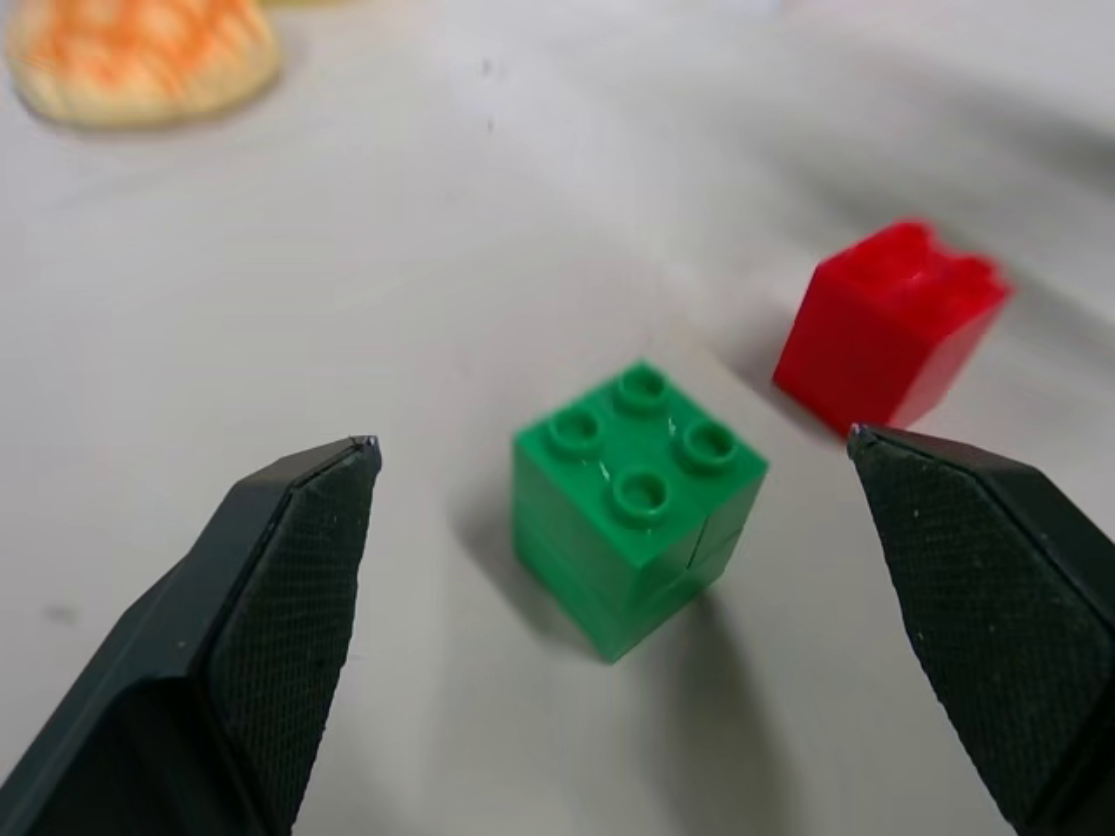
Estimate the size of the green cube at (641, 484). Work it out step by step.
Physical span ≈ 4.3 cm
Endpoints: (536, 575), (715, 422)
Apparent span = √((715 − 536)² + (575 − 422)²) = 235 px
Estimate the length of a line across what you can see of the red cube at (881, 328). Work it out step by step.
Physical span ≈ 4.7 cm
Endpoints: (822, 419), (938, 244)
Apparent span = √((938 − 822)² + (419 − 244)²) = 210 px
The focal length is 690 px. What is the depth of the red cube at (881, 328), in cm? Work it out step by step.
Depth = focal length × physical span ÷ apparent span = 690 × 4.7 ÷ 210 = 15.4 cm
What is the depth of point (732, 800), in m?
0.108
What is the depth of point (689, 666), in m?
0.124
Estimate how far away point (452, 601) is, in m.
0.129
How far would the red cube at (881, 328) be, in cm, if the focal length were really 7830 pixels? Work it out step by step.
Depth = focal length × physical span ÷ apparent span = 7830 × 4.7 ÷ 210 = 175.2 cm
